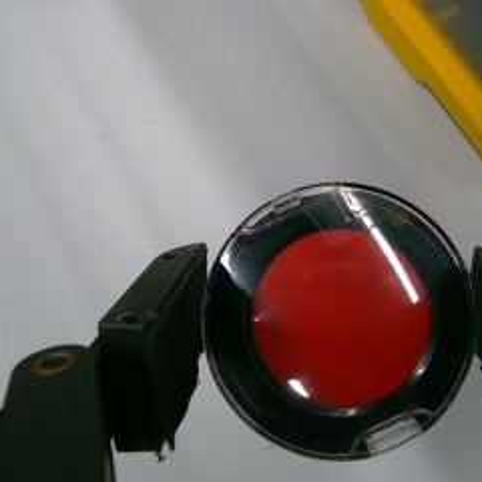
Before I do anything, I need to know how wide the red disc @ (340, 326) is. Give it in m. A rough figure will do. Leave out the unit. 0.03
